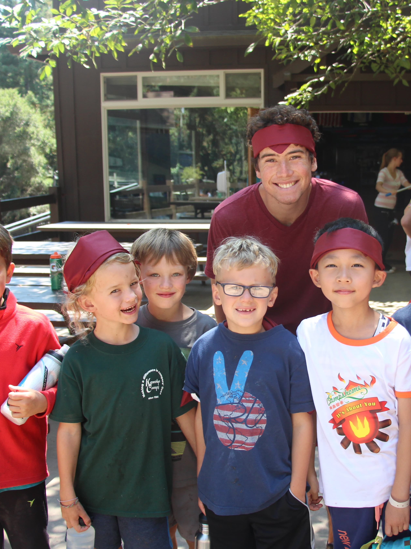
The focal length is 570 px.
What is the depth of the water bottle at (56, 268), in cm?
443.0
